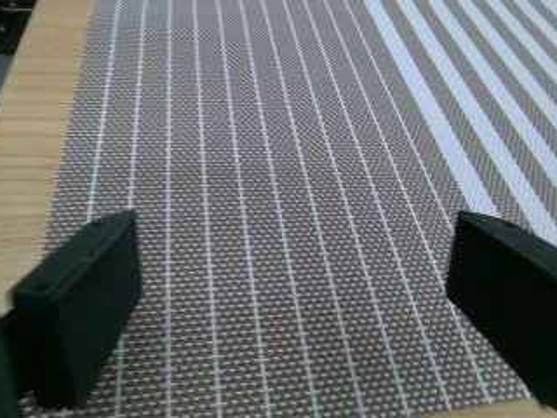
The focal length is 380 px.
Input: The spot at x=164, y=122 to the weave at x=284, y=175, how far? A rough figure will do.
Output: 2 inches.
Input: I want to know how far the spot at x=150, y=110 is from the camera. A rough figure will do.
Output: 6 inches.
Input: I want to know how far the spot at x=150, y=110 is from the spot at x=333, y=35. A rough figure will do.
Output: 4 inches.
Input: Estimate how far from the lens the spot at x=547, y=350 is. A rough figure will do.
Output: 3 inches.
Input: Which one is closer up, the spot at x=392, y=60 or the weave at x=284, y=175?
Output: The weave at x=284, y=175.
Input: Check whether the distance from the camera to the spot at x=333, y=35 exceeds 4 inches. Return a boolean.
Output: True
